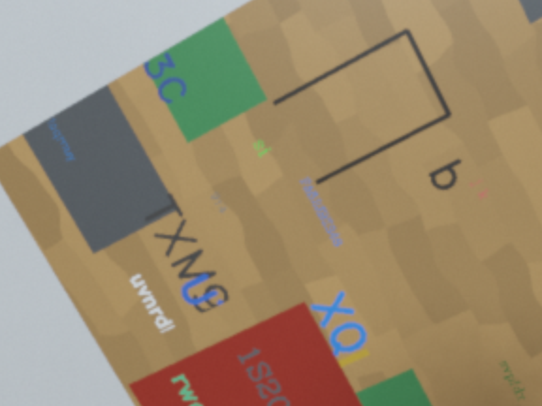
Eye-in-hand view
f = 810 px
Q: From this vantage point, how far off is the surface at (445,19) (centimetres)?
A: Around 27.0 centimetres.
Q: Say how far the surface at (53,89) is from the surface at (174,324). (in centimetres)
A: The distance is about 9.8 centimetres.
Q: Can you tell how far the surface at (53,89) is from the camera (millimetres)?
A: 302 millimetres.
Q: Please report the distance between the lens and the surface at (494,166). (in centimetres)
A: The surface at (494,166) sits about 27.7 centimetres away.
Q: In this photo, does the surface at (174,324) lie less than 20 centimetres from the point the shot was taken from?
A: no
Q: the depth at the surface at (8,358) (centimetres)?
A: That's 33.0 centimetres.
